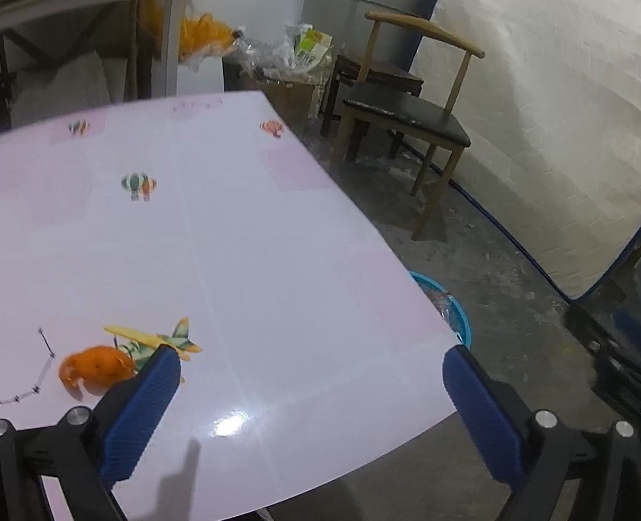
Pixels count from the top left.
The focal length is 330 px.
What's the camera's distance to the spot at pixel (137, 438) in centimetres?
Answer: 7 centimeters
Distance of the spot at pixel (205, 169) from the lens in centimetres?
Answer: 33 centimeters
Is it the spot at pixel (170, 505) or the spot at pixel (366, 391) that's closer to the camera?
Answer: the spot at pixel (170, 505)
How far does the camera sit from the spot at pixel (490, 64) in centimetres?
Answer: 113 centimeters
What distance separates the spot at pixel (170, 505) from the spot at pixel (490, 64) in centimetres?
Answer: 166 centimeters
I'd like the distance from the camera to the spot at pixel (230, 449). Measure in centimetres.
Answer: 16 centimeters
